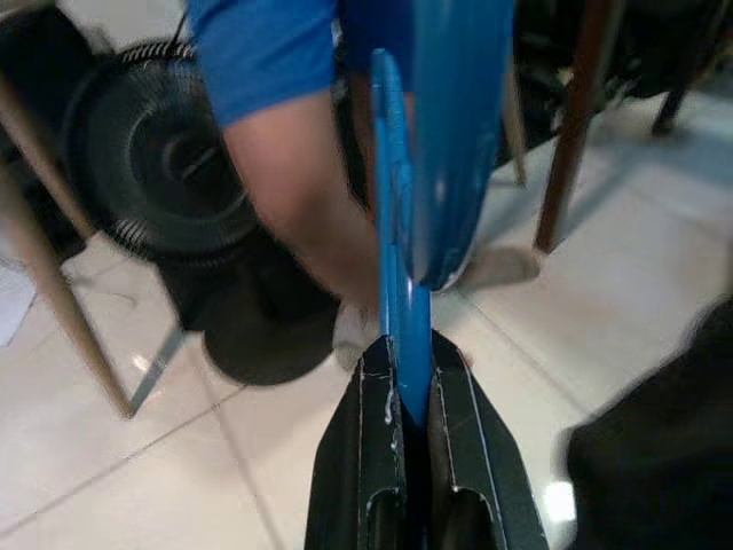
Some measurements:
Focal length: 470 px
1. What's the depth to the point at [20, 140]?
About 38.3 inches
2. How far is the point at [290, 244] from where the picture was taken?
About 20.4 inches
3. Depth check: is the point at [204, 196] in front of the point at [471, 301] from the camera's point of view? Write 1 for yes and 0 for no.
1
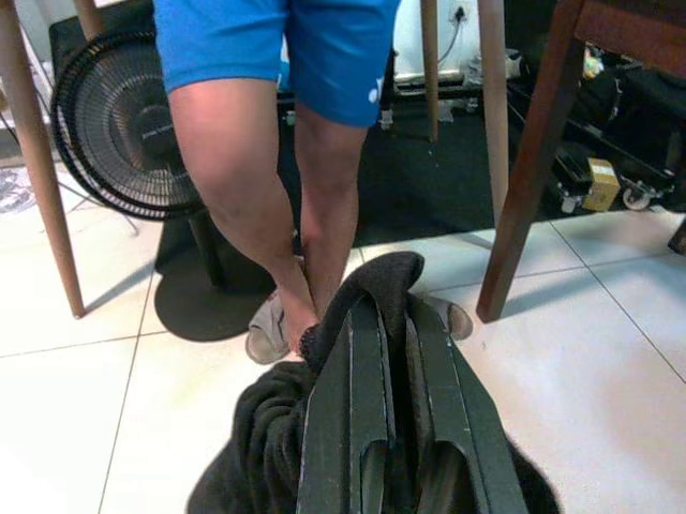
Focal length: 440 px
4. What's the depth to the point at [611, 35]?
About 19.9 inches
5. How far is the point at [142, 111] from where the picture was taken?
About 29.0 inches
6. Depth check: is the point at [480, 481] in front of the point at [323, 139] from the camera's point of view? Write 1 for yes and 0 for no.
1
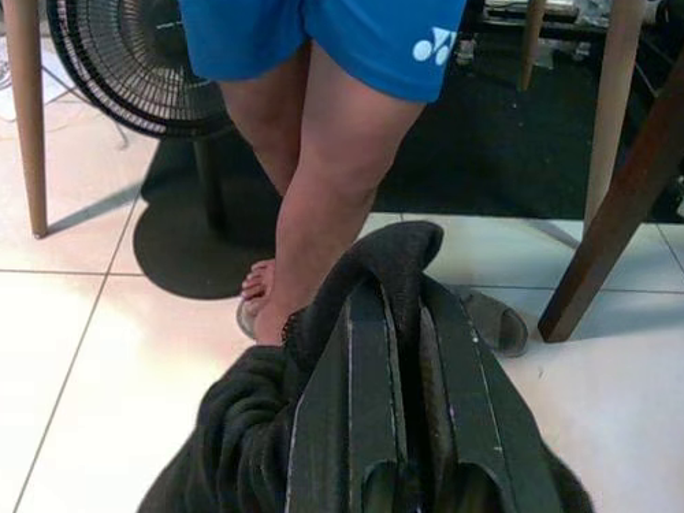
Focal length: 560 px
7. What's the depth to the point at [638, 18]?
About 31.0 inches
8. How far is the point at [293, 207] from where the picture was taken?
About 25.0 inches
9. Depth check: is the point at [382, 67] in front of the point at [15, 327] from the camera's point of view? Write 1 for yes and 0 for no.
1
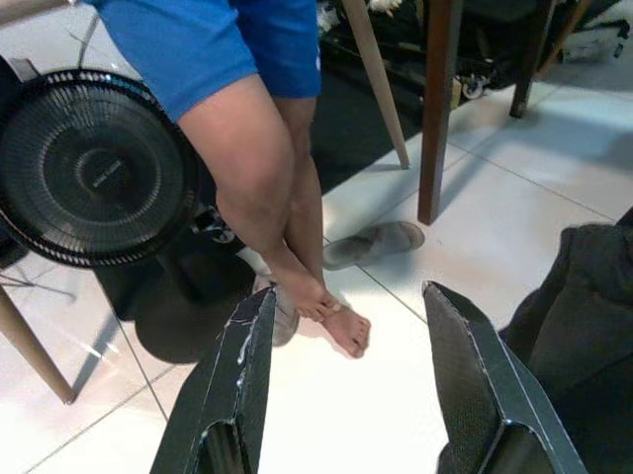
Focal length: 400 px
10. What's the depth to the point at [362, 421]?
About 29.9 inches
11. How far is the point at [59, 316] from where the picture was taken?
About 39.9 inches
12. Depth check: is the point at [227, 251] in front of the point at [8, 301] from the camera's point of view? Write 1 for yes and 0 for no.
0
